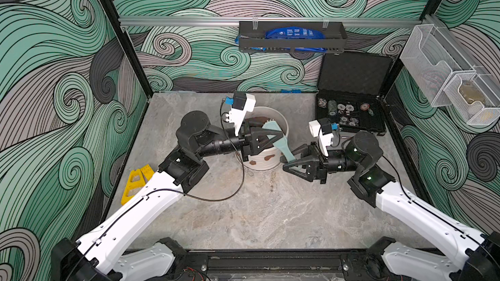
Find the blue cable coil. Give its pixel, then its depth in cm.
(286, 32), 94.3 cm
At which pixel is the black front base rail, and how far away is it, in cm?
(198, 261), 76.0 cm
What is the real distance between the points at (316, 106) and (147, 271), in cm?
88.0
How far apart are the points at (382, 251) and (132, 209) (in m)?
0.61
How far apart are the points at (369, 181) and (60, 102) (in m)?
0.86
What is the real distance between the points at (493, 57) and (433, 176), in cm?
46.7
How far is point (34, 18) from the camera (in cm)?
62.3
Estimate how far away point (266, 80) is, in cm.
121.9
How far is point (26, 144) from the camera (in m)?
0.60
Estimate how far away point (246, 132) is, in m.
0.54
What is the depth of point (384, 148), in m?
1.03
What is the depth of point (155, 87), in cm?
124.8
